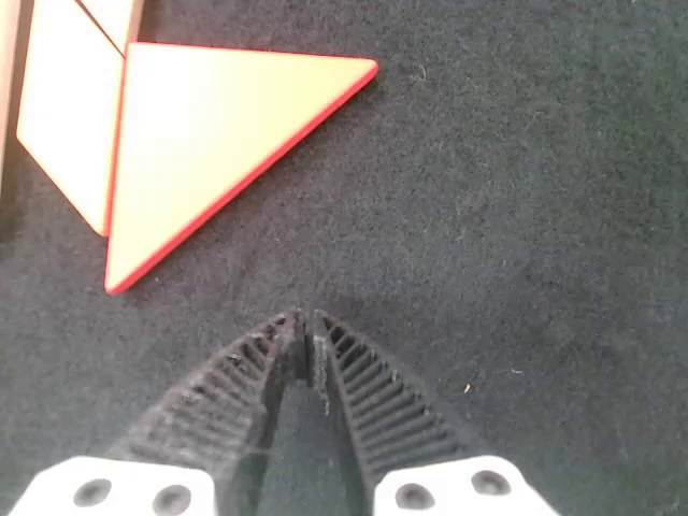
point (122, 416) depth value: 0.136 m
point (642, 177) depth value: 0.148 m
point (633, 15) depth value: 0.148 m
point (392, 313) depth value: 0.144 m
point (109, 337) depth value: 0.138 m
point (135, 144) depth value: 0.137 m
